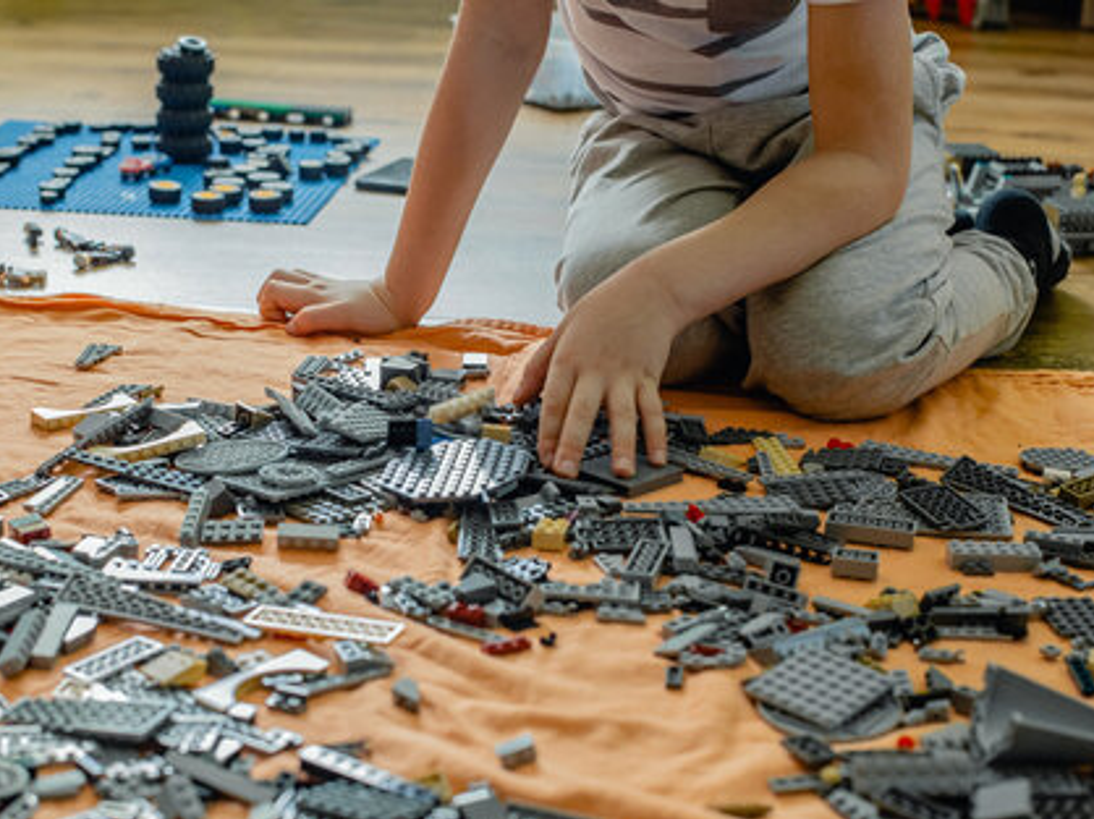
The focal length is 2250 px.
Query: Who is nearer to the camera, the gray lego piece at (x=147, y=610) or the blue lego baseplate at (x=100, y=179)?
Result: The closer one is the gray lego piece.
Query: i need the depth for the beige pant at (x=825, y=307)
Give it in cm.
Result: That's 96.9 centimeters.
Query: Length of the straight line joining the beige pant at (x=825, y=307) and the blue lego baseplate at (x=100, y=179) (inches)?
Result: Estimated: 22.5 inches.
